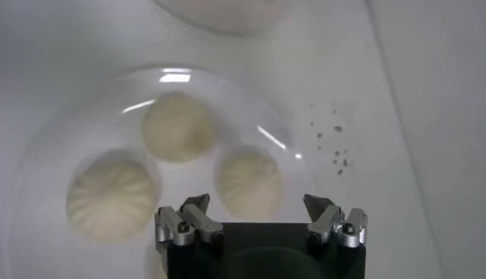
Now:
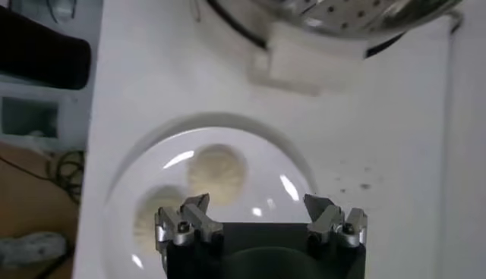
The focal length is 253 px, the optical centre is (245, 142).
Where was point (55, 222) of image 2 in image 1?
out of view
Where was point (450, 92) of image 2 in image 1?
[382, 43]
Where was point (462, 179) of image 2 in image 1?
[416, 111]
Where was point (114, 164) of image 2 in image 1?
[31, 121]
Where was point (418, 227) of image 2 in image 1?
[394, 165]
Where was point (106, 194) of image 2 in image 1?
[19, 164]
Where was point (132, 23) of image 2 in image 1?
out of view
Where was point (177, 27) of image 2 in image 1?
out of view
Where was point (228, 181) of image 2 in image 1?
[195, 131]
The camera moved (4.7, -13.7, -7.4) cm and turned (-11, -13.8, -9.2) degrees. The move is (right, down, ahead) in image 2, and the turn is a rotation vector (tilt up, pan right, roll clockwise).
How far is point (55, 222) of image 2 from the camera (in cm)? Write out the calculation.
Same point in image 1: out of view, so can't triangulate
Depth ≈ 102.3 cm
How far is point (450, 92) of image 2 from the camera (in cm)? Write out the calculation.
Same point in image 1: (382, 43)
Lens distortion: small
With the camera's turn undone = (382, 43) rotated by (11, 13.8, 9.2) degrees = (522, -10)
Parallax in y = -10 − 92 = -102 px
Pixels from centre = -10 − 142 = -152 px
Depth = (focal length × move down − pixels from centre × move ahead) / parallax = (253 × (-13.7) − (-152) × (-7.4)) / (-102) = (-3466.1 − 1124.8) / (-102) = -4590.9 / (-102) = 45.0 cm
